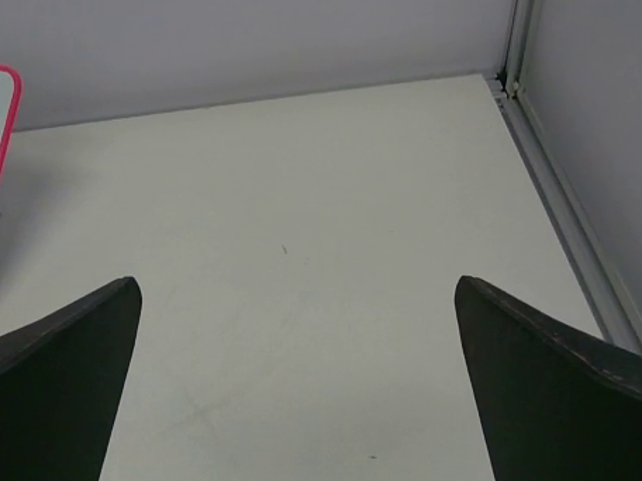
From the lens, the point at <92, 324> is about 11.5 centimeters away.
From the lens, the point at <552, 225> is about 60.6 centimeters away.
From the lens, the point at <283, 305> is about 56.7 centimeters away.
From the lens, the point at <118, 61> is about 76.5 centimeters away.
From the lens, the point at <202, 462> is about 47.1 centimeters away.
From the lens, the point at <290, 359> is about 52.7 centimeters away.
